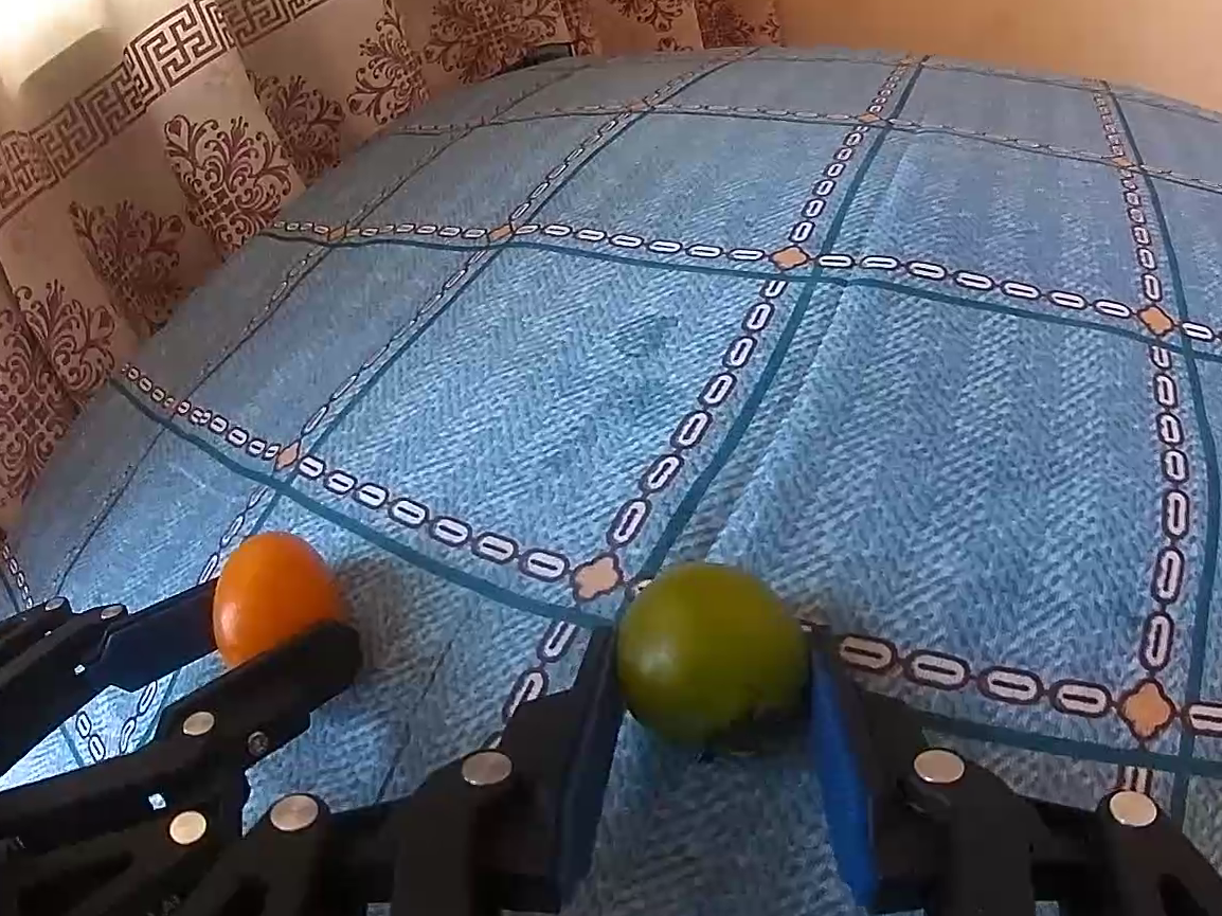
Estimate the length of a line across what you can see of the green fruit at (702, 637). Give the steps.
Physical span ≈ 3.1 cm
Edges: (674, 567), (740, 729)
Span in pixels = sqrt((740 - 674)^2 + (729 - 567)^2) = 175 px
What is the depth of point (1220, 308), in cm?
16.6
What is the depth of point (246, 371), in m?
0.23
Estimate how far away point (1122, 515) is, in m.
0.13
